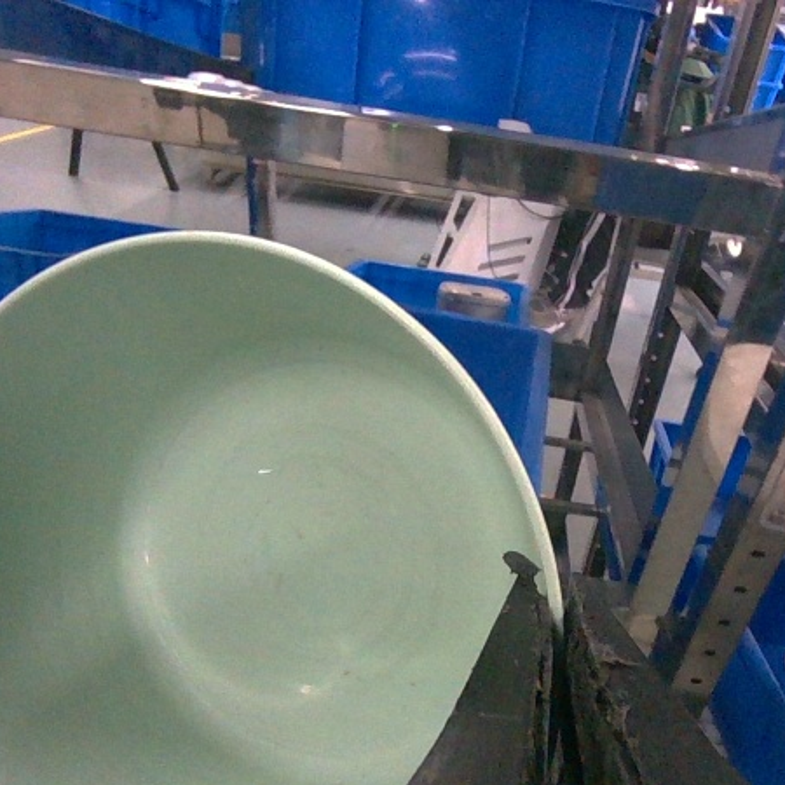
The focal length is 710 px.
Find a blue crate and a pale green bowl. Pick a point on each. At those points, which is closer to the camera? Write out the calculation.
Blue crate: pixel (552, 65), depth ~ 78.4 cm
Pale green bowl: pixel (222, 501), depth ~ 15.2 cm
Depths: 15.2 < 78.4
Closer: pale green bowl
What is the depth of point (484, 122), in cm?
81.1
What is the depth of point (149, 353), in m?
0.133
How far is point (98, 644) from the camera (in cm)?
15.0
